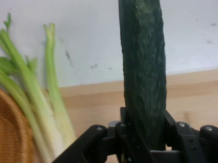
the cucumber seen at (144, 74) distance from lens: 138 millimeters
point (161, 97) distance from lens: 143 millimeters
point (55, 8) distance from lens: 451 millimeters
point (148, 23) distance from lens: 133 millimeters
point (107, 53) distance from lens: 423 millimeters
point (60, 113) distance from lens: 350 millimeters
